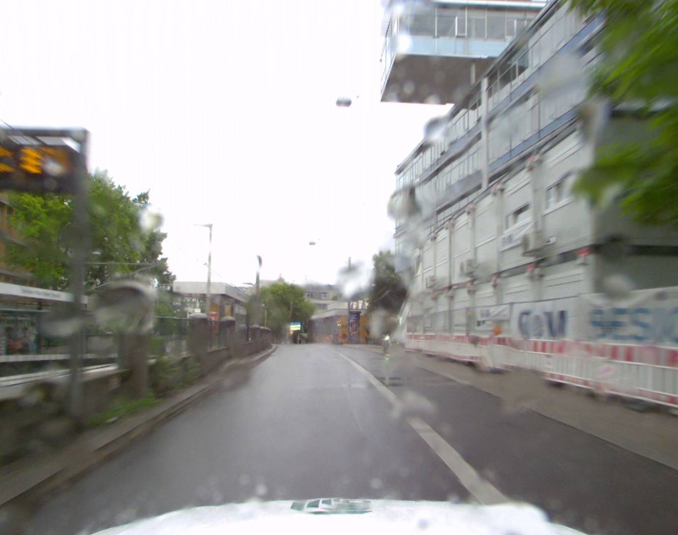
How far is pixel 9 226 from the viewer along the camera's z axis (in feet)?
157

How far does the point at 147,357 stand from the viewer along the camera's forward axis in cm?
801

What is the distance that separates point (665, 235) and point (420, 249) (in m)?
15.4

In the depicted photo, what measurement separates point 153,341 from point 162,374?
63 centimetres

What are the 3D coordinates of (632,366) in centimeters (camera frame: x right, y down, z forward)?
(502, 172, 844)

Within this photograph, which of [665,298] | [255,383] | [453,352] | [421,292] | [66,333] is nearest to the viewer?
[66,333]

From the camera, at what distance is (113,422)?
249 inches

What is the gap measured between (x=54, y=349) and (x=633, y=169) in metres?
8.54

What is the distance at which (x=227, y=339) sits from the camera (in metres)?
16.6

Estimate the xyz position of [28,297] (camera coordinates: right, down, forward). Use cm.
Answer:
(-1294, 129, 1992)

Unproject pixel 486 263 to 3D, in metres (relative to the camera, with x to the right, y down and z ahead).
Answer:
(4.78, -0.06, 16.16)

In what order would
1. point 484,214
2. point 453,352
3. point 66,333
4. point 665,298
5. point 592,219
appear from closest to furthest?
point 66,333, point 665,298, point 592,219, point 484,214, point 453,352

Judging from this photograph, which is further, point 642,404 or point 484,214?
point 484,214

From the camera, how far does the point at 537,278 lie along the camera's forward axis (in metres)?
12.5

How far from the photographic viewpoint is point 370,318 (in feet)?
204

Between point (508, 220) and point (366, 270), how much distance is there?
4722cm

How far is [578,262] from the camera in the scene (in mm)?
10741

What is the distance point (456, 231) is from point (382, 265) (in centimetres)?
4634

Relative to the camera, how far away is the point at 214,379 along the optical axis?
11.6 metres

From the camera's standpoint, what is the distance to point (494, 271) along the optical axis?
15436mm

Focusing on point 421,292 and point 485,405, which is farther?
point 421,292

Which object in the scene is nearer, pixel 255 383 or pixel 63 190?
pixel 63 190

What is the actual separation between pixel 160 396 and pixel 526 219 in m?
10.2
